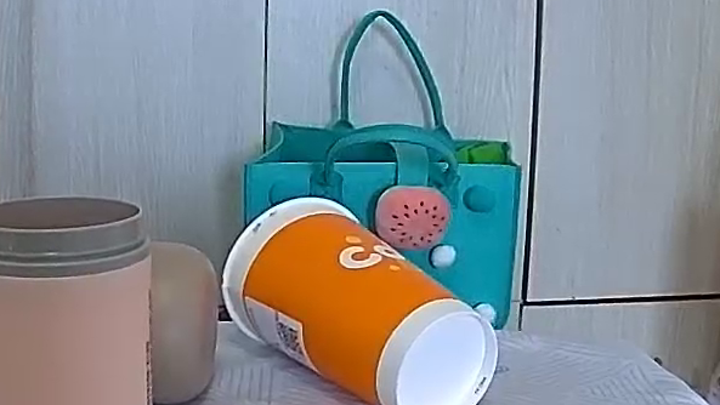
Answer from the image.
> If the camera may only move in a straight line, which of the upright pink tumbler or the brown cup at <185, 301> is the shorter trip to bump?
the upright pink tumbler
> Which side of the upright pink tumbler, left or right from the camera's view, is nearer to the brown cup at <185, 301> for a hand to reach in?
right
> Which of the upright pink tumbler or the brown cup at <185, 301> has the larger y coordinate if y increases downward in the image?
the upright pink tumbler
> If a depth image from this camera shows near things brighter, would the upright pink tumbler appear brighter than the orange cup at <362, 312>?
yes
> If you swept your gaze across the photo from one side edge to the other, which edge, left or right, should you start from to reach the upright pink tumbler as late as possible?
right
